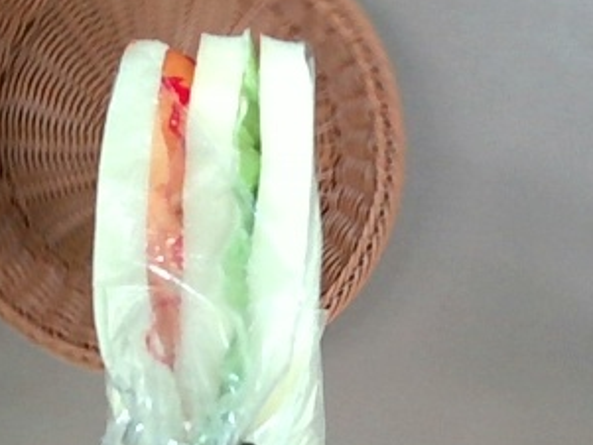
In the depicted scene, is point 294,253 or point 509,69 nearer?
point 294,253

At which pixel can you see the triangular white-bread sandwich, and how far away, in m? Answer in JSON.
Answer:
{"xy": [217, 262], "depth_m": 0.156}

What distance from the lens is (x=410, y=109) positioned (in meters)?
0.492

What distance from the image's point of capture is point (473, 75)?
48.4 cm

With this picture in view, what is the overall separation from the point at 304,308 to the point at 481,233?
37.2cm

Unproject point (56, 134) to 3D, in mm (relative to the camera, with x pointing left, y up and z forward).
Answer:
(153, 56, 488)

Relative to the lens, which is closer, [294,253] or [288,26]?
[294,253]

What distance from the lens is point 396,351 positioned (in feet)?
1.797

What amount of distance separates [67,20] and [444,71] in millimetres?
235

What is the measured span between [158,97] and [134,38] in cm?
30.8

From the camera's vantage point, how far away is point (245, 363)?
150 mm

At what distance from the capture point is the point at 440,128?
496 mm

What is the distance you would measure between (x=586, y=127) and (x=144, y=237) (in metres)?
0.408

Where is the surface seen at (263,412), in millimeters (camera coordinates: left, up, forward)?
(7, -39, 156)

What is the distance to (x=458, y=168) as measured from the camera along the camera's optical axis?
0.504 metres

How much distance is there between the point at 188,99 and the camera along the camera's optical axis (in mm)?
185

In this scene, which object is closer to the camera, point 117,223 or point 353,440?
point 117,223

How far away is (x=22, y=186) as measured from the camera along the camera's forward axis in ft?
1.643
